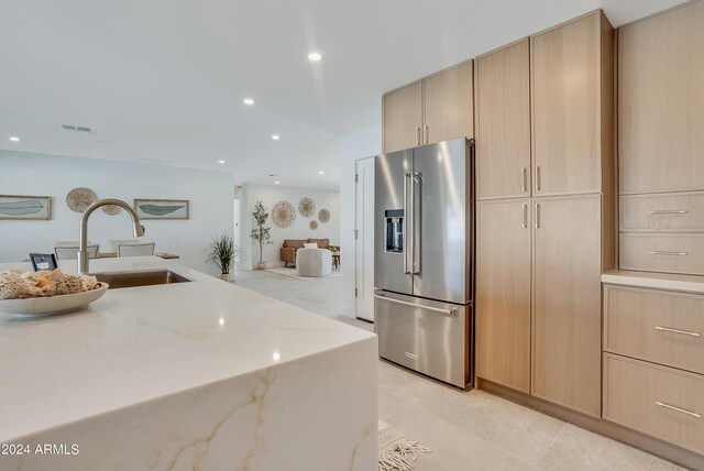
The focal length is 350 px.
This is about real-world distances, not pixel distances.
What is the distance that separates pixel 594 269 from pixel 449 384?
125 cm

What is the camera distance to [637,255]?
2072 mm

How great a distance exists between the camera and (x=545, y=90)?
2.14m

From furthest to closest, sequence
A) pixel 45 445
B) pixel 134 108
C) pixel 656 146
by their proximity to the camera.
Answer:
pixel 134 108
pixel 656 146
pixel 45 445

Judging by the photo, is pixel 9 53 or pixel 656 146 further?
pixel 9 53

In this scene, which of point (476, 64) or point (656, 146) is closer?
point (656, 146)

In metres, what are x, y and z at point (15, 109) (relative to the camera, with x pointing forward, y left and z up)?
(3.65, 3.50, 1.31)

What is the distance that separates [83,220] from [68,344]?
935 mm

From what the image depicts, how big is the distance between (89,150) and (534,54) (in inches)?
245

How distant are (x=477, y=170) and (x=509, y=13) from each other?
92cm

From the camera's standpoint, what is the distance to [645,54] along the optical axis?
202 centimetres

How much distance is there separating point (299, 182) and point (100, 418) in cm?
934

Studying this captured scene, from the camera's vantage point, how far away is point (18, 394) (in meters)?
0.56

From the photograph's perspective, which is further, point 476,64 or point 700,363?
point 476,64

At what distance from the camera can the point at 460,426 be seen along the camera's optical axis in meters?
2.04

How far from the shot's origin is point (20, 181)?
5.70 metres

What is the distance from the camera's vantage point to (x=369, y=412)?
0.83m

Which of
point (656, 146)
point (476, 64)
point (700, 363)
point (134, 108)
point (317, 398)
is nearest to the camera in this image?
point (317, 398)

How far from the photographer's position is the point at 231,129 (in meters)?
4.41

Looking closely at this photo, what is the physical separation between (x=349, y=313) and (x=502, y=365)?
94.7 inches

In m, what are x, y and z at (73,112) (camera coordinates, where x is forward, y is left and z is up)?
(3.76, 2.99, 1.32)

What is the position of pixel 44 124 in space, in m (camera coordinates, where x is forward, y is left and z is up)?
(4.17, 3.66, 1.31)

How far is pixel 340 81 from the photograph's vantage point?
2.92 m
